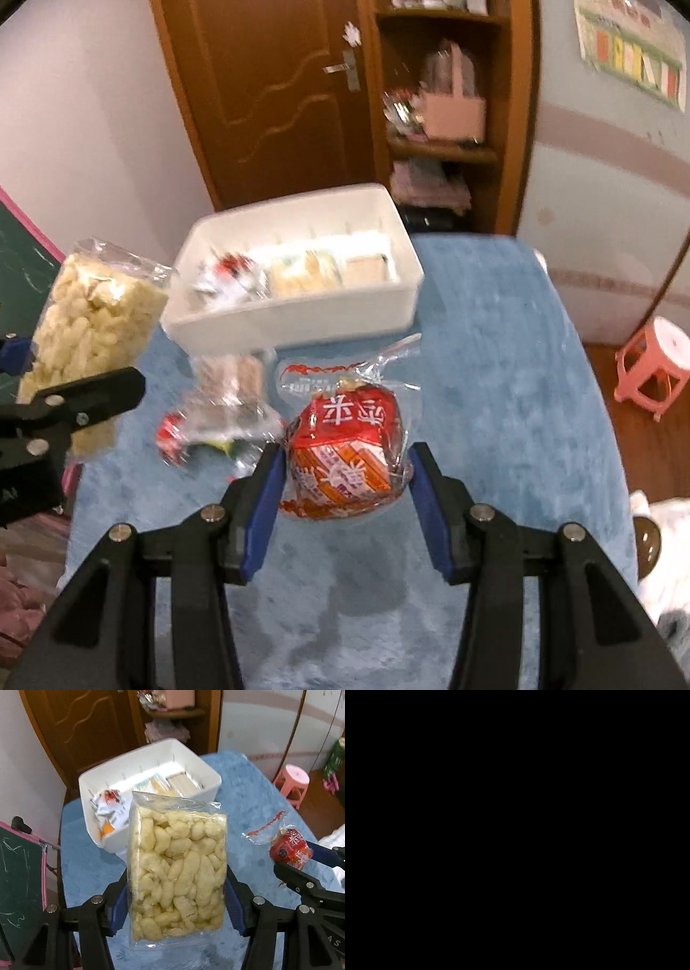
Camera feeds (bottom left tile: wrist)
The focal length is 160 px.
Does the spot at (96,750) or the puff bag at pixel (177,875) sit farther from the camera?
spot at (96,750)

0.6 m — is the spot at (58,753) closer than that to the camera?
no

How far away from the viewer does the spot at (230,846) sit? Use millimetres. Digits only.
354

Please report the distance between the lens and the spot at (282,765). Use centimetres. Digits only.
119.4

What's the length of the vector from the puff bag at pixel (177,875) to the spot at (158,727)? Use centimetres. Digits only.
123.7

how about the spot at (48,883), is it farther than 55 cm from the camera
yes

